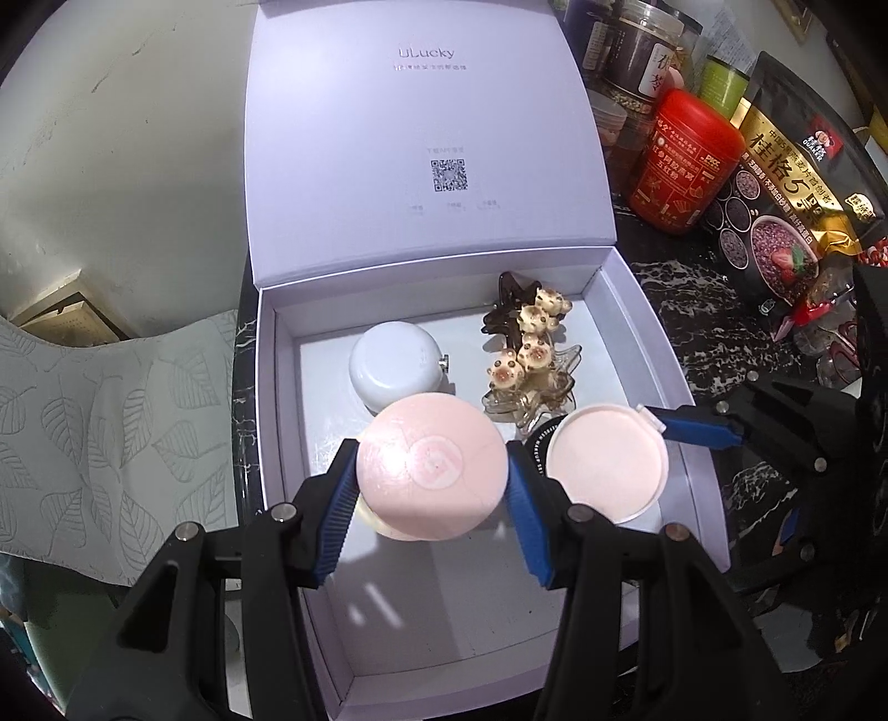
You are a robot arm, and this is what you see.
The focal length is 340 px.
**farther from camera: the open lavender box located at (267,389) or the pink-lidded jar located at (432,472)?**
the open lavender box

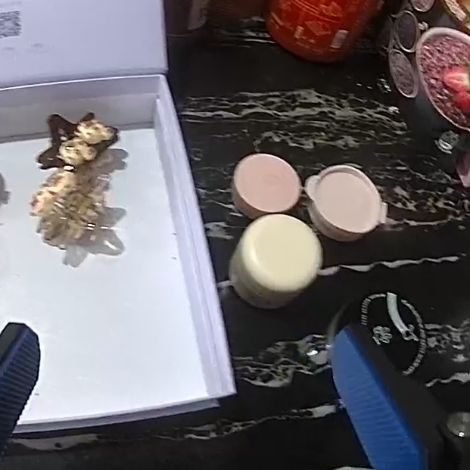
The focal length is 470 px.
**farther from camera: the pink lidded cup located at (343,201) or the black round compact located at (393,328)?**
the pink lidded cup

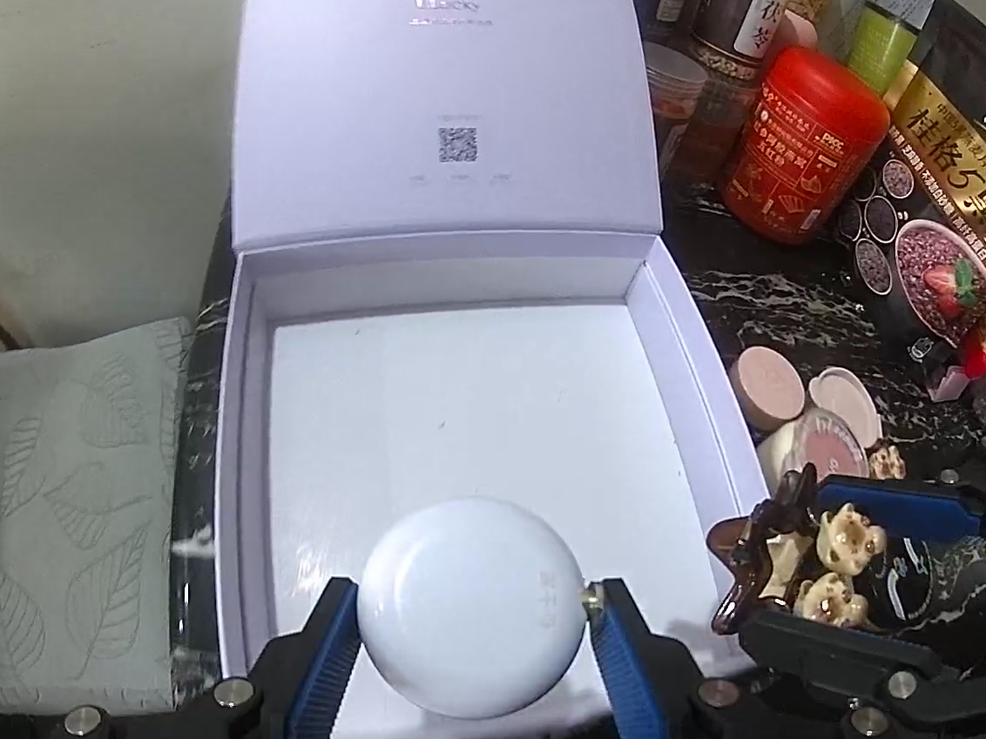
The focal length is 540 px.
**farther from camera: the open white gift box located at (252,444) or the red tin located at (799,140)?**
the red tin

